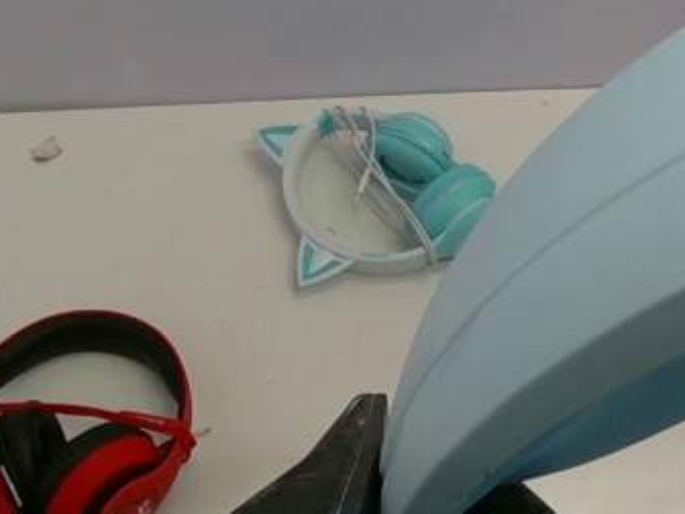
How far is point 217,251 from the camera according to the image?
0.726 m

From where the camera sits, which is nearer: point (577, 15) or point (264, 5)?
point (264, 5)

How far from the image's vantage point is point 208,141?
80.0 cm

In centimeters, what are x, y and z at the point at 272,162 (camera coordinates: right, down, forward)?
(-6.5, -8.9, 79.3)

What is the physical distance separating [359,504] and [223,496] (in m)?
0.541

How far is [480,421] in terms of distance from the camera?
3.01 inches

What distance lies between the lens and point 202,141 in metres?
0.800

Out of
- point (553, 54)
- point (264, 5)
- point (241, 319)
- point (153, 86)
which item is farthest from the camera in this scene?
point (553, 54)

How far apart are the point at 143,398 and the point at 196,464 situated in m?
0.068

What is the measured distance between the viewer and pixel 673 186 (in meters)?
0.067

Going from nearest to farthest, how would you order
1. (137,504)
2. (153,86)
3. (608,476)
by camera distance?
(137,504) → (608,476) → (153,86)

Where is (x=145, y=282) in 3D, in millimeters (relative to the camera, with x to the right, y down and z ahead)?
(-164, 23, 702)

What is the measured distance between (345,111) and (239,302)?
0.215 metres

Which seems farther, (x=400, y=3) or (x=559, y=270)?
(x=400, y=3)

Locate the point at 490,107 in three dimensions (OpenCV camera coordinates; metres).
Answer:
(0.161, -0.162, 0.871)

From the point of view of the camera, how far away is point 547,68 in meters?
0.882

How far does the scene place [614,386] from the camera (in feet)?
0.226

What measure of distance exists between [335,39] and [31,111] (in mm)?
292

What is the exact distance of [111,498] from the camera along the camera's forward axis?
1.692 ft

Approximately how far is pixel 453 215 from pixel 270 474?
264 millimetres

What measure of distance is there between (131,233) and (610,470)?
459mm

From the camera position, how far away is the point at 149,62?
78.4 centimetres
